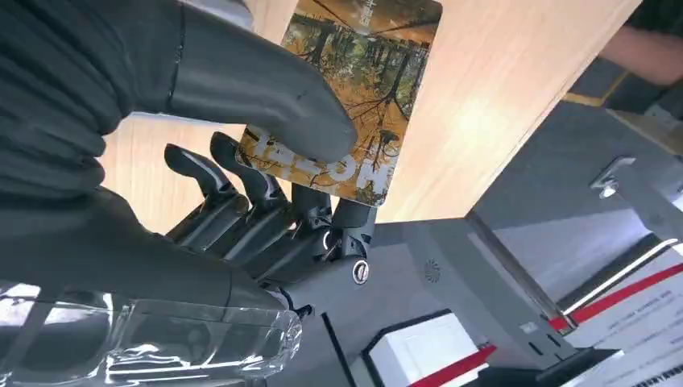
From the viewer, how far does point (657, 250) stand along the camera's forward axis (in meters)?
5.026

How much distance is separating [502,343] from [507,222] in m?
1.871

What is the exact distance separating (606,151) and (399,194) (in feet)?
9.601

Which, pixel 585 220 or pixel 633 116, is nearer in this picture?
pixel 633 116

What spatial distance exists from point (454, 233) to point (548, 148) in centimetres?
124.6

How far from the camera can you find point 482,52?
35.0 centimetres

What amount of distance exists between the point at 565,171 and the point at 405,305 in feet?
5.506

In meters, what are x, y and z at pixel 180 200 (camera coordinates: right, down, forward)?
(-0.151, 0.003, 0.322)

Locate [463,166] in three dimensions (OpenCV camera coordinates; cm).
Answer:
(16.9, -4.2, 48.3)

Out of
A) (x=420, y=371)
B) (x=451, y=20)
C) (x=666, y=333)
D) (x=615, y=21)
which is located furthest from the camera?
(x=666, y=333)

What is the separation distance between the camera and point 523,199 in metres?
2.617

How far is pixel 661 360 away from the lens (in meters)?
5.416

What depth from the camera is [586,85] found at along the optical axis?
6.267 ft

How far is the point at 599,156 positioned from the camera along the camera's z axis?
2.638 metres

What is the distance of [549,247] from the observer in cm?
374.1

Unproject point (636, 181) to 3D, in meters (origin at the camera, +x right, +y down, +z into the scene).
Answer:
(2.409, -0.122, 2.815)

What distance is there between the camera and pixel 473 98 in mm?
392

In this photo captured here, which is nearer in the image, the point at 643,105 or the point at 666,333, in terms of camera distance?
the point at 643,105

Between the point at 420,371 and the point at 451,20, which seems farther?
the point at 420,371

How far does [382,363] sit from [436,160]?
133.88 inches

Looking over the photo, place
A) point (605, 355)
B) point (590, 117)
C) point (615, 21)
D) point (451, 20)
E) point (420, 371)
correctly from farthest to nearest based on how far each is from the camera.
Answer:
point (420, 371), point (590, 117), point (605, 355), point (615, 21), point (451, 20)

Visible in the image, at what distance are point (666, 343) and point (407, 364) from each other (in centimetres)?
497.7

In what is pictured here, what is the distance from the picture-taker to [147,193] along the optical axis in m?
0.303
